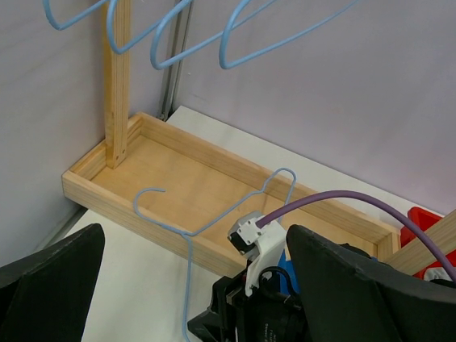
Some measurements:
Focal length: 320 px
**What forward distance along the approach axis separates the fingertips from the wooden post at [115, 64]?
A: 342 mm
B: 175 mm**
A

**For the wooden post at [115, 64], what's the left/right correction for the gripper?
A: right: 122 mm
B: left: 122 mm**
B

